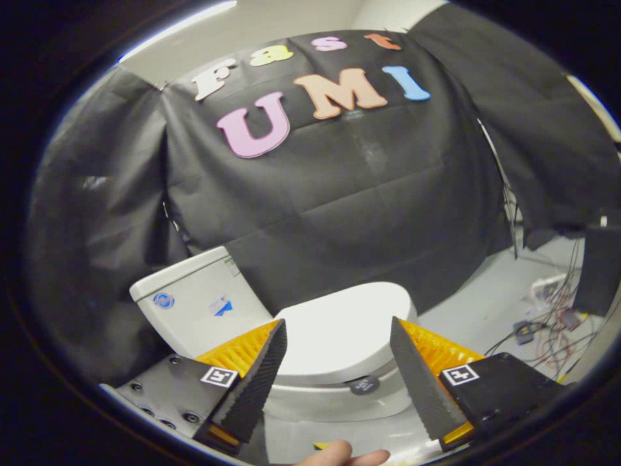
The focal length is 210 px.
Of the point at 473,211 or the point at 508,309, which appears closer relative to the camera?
the point at 508,309

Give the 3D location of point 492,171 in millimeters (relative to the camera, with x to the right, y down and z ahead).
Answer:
(879, -375, 718)

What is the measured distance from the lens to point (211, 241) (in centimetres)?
81.0

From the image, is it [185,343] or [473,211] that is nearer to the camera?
[185,343]

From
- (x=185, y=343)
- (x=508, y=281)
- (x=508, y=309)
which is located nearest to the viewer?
(x=185, y=343)

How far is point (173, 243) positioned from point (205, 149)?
467 millimetres

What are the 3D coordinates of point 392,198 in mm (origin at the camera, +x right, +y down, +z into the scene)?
(305, -153, 744)

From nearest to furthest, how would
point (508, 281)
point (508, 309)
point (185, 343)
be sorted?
1. point (185, 343)
2. point (508, 309)
3. point (508, 281)

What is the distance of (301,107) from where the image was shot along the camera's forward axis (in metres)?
0.71

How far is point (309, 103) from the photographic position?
0.71 metres

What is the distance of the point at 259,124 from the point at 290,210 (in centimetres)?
43.6

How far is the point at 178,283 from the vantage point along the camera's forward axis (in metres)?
0.43

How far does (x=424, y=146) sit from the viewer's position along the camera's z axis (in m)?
0.71

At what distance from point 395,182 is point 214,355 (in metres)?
0.81

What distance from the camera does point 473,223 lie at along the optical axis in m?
0.75

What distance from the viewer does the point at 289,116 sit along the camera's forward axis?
2.375 ft

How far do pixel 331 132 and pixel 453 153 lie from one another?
53.3 centimetres

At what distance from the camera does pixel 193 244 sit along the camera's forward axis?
2.655 feet

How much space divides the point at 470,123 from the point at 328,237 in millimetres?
951

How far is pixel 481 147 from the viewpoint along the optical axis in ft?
2.29

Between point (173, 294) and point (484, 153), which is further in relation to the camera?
point (484, 153)

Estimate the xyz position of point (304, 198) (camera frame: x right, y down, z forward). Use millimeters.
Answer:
(-25, -145, 766)

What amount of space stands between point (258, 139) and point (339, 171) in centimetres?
36.2
